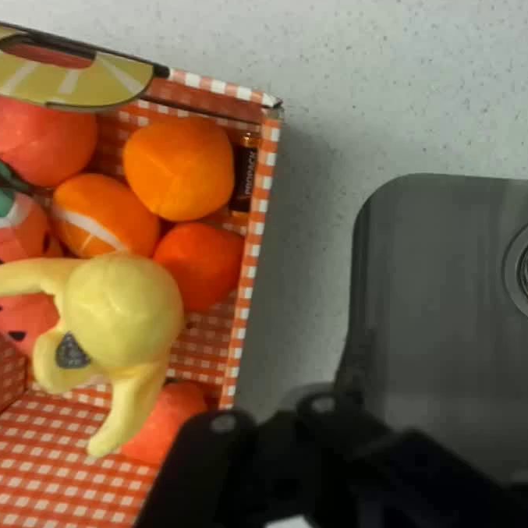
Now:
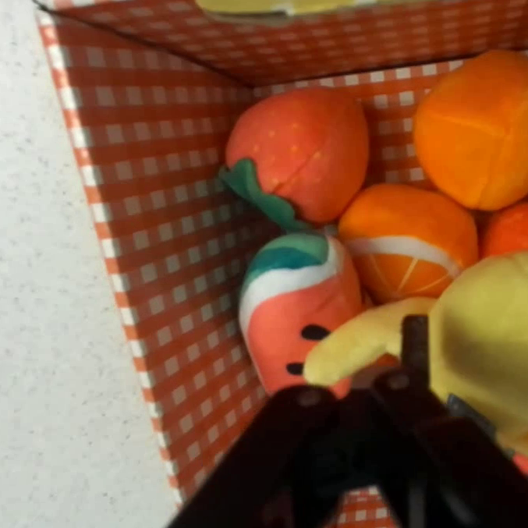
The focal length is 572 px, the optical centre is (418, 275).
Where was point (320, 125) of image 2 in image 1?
[44, 123]
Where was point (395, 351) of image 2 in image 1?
[46, 290]
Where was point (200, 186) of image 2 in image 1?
out of view
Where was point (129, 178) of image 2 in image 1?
out of view
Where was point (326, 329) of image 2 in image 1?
[0, 260]
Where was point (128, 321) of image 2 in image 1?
out of view
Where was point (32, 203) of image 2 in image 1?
out of view
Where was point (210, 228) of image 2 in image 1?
out of view
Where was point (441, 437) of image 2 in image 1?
on the gripper
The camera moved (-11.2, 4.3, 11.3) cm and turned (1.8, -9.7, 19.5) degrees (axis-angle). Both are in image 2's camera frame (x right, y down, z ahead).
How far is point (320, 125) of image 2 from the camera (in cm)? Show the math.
Same point in image 1: (44, 123)
Lens distortion: small
With the camera's turn undone = (44, 123) rotated by (-1.8, 9.7, -19.5) degrees = (147, 260)
Parallax in x = 147 − 320 = -173 px
Pixels from centre = 147 − 418 = -271 px
Depth = (focal length × move right − pixels from centre × move ahead) / parallax = (572 × (-11.2) − (-271) × 11.3) / (-173) = (-6406.4 − (-3062.3)) / (-173) = -3344.1 / (-173) = 19.3 cm
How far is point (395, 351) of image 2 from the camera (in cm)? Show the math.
Same point in image 1: (46, 290)
Lens distortion: small
With the camera's turn undone = (46, 290) rotated by (-1.8, 9.7, -19.5) degrees = (195, 404)
Parallax in x = 195 − 395 = -200 px
Pixels from centre = 195 − 418 = -223 px
Depth = (focal length × move right − pixels from centre × move ahead) / parallax = (572 × (-11.2) − (-223) × 11.3) / (-200) = (-6406.4 − (-2519.9)) / (-200) = -3886.5 / (-200) = 19.4 cm
